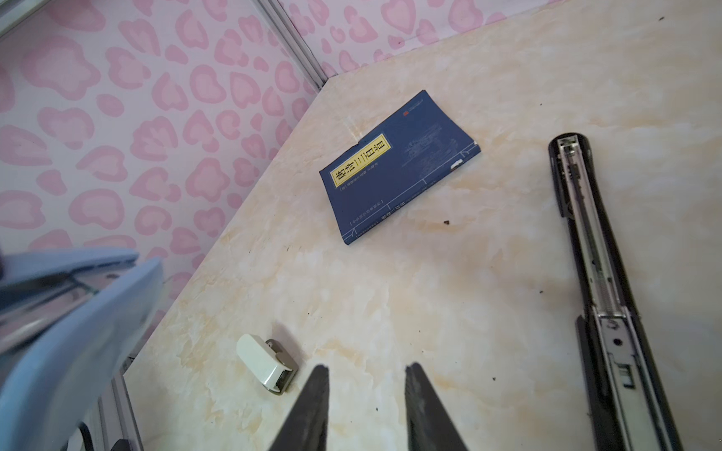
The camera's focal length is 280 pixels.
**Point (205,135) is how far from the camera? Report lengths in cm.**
60.9 cm from the camera.

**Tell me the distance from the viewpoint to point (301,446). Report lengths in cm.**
The camera is 6.3 cm from point (301,446).

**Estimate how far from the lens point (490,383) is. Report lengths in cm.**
Depth: 19.8 cm.

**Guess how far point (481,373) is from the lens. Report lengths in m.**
0.203 m or so.

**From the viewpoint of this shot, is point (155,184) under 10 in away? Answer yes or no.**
no

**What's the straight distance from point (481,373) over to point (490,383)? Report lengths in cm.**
0.8 cm

